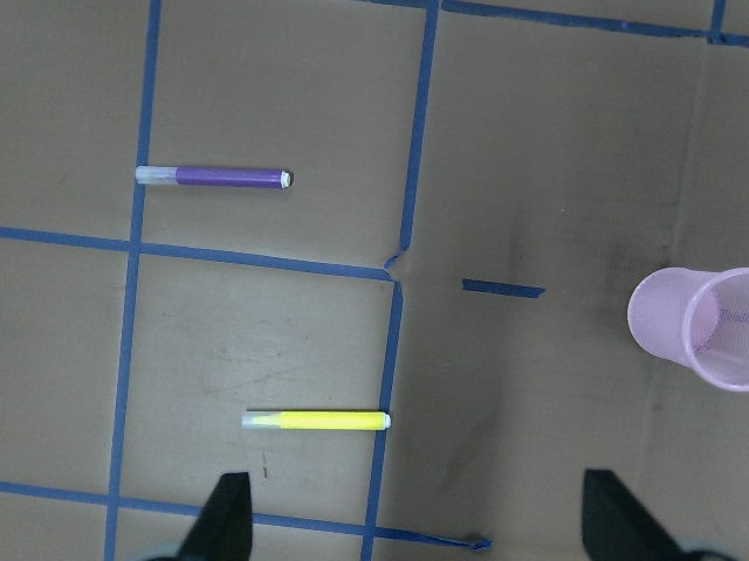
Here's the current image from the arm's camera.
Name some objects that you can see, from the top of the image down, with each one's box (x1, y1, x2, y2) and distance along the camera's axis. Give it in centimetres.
1. purple marker: [136, 166, 293, 189], 46.9 cm
2. pink plastic cup: [627, 268, 749, 392], 48.0 cm
3. yellow marker: [242, 410, 391, 430], 48.6 cm

